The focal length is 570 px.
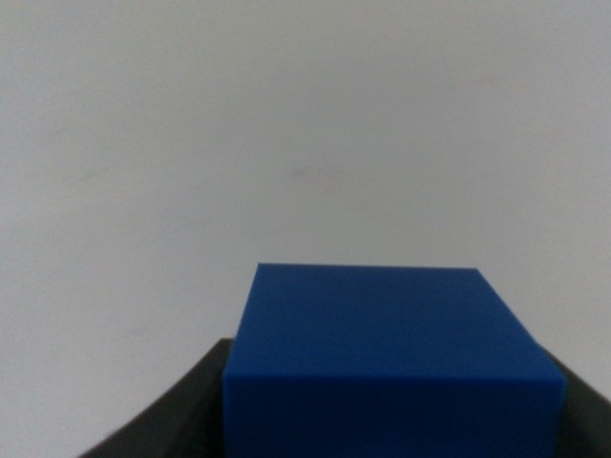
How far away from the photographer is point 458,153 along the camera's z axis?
323mm

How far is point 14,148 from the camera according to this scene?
0.352 meters

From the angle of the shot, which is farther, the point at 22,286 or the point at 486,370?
the point at 22,286

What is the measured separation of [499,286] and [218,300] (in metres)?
0.162

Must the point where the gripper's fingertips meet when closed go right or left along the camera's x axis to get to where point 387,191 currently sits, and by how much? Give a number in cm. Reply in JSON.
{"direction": "right", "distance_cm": 3.3}

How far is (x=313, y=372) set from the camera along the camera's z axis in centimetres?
10.2

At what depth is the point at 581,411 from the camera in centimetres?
8.5

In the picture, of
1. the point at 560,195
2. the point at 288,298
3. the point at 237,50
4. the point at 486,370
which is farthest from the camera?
the point at 237,50

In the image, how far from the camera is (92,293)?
34.9cm

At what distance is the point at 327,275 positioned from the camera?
15.2 centimetres

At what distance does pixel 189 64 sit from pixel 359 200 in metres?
0.127

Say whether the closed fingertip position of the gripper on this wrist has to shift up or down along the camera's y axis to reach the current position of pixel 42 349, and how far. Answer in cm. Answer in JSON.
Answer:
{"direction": "down", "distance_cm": 4.0}

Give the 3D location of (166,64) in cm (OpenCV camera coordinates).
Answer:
(-8.1, -9.6, 34.1)

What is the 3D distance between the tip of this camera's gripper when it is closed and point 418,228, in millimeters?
216

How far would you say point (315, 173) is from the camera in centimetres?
33.3

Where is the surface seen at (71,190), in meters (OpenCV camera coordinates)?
(-0.136, -0.023, 0.349)

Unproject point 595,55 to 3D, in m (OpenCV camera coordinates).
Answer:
(0.162, -0.097, 0.314)

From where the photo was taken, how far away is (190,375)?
9.8cm

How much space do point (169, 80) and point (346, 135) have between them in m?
0.108

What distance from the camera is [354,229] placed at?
33.1 cm

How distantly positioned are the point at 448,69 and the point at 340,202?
3.84 inches

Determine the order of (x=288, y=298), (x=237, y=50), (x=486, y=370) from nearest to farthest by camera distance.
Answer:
(x=486, y=370)
(x=288, y=298)
(x=237, y=50)

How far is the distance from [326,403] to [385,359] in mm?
14

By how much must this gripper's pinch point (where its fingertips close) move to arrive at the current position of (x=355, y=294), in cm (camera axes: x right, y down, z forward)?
(-0.2, -1.6, 2.0)

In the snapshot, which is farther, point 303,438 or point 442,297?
point 442,297

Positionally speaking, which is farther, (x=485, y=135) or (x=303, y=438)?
(x=485, y=135)

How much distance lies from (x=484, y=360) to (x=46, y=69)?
0.327 meters
